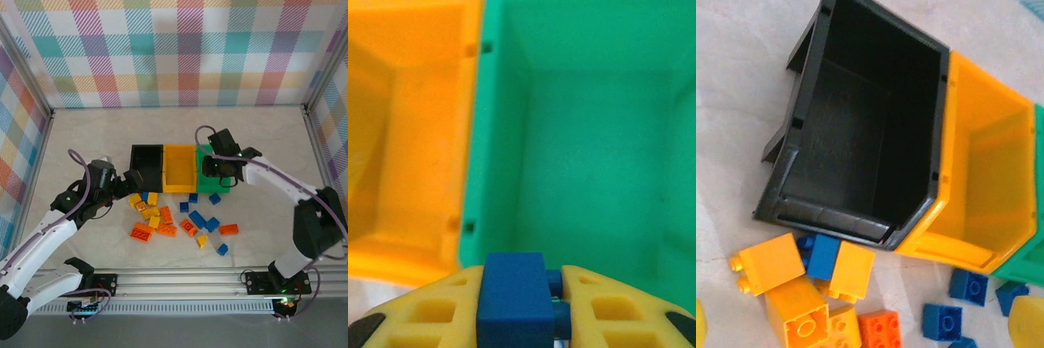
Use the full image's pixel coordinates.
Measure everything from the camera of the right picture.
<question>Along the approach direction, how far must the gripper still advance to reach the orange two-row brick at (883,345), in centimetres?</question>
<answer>11.0 centimetres</answer>
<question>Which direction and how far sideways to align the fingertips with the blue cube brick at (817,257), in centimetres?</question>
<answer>left 2.7 centimetres</answer>
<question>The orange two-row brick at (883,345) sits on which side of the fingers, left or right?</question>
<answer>right</answer>
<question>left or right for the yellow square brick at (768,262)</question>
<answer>left</answer>
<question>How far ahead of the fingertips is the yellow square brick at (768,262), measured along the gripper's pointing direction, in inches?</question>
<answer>4.2 inches</answer>
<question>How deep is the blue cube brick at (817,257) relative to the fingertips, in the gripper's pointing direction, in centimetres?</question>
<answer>12.3 centimetres</answer>
